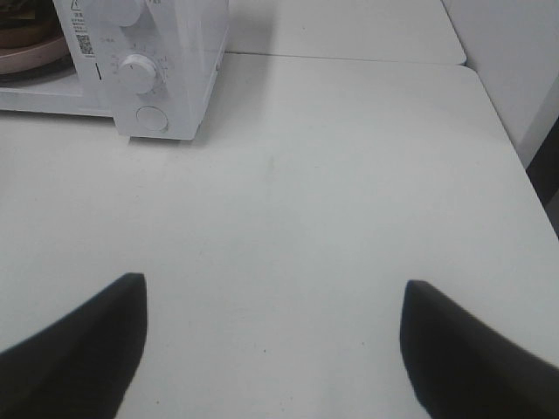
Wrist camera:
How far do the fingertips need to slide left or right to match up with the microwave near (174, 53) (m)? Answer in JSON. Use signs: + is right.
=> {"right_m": -0.098}
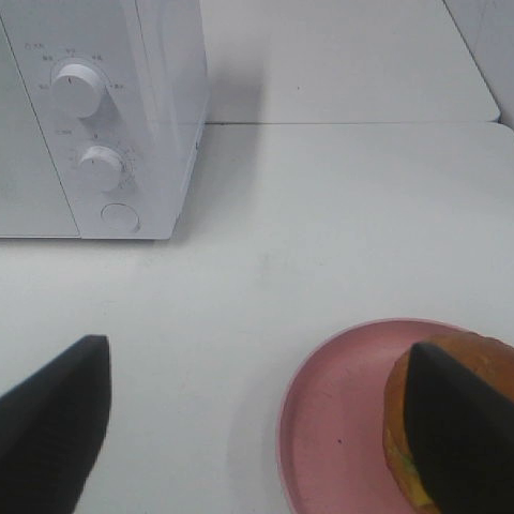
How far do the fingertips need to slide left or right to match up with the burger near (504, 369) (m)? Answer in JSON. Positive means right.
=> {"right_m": 0.140}
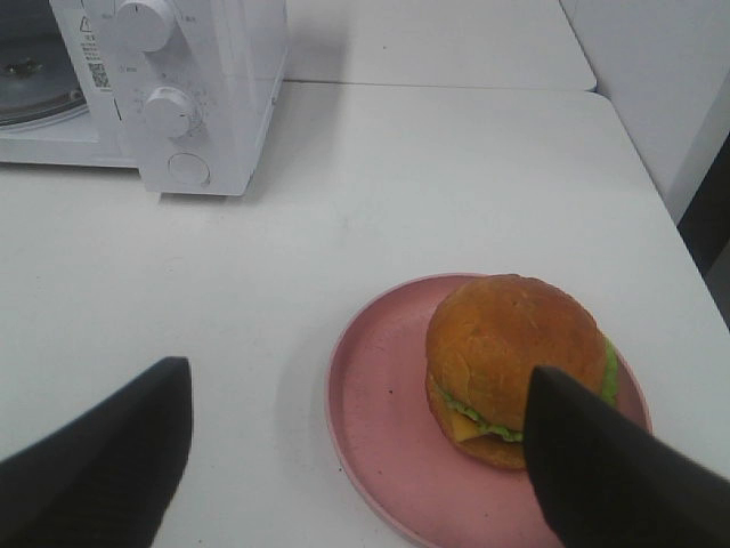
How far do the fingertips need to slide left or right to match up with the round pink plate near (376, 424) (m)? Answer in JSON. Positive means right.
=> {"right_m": 0.012}
